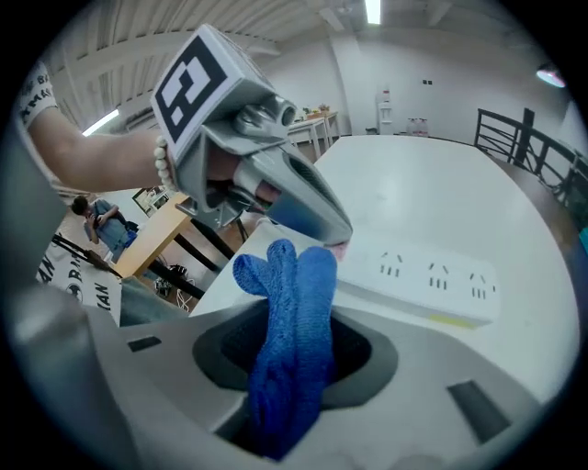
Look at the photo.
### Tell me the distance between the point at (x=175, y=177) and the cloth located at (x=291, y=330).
12.1 cm

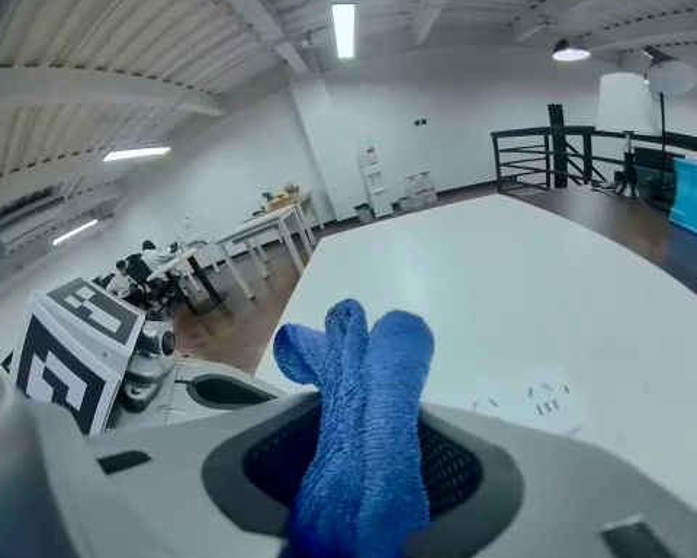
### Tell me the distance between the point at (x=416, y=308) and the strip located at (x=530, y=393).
15.9 cm

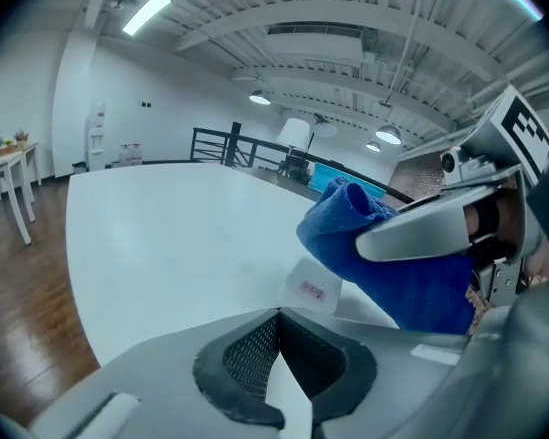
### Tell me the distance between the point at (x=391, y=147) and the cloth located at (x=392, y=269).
551.1 cm

